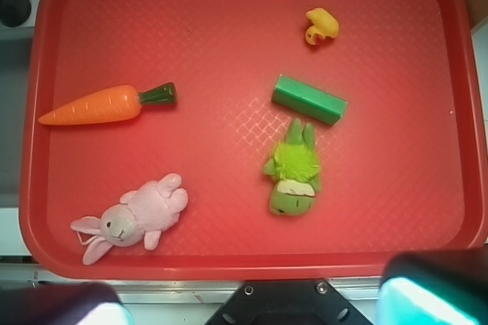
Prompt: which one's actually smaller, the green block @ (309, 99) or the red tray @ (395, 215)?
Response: green block

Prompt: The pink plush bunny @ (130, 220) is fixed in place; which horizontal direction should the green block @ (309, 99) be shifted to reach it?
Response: left

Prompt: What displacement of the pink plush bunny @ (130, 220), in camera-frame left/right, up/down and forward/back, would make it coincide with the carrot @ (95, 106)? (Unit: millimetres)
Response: left 37, up 93, forward 18

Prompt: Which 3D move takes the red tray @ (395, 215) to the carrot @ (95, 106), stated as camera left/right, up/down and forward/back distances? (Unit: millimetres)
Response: left 258, up 93, back 14

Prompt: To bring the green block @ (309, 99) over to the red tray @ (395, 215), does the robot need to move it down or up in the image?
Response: down

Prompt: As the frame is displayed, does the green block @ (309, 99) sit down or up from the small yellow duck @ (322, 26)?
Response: down

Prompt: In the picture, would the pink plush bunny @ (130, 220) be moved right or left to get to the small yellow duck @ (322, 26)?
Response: right

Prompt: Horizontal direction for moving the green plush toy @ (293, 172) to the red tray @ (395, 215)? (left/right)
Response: right

